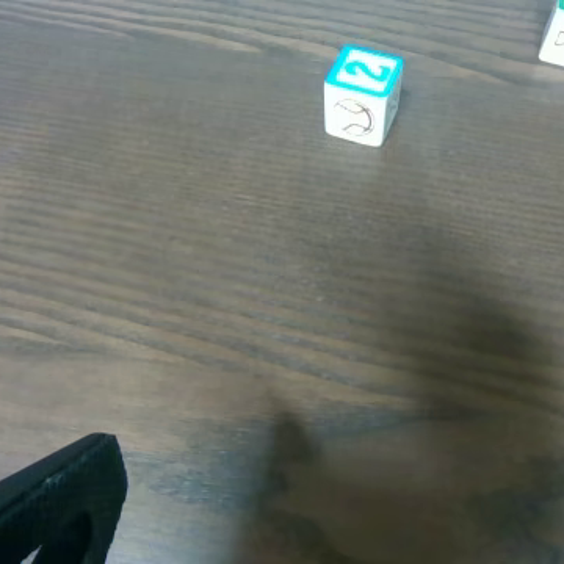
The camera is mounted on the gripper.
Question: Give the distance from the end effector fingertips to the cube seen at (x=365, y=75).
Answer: My estimate: 18.1 centimeters.

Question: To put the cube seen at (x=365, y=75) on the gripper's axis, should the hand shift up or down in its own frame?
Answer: Go up.

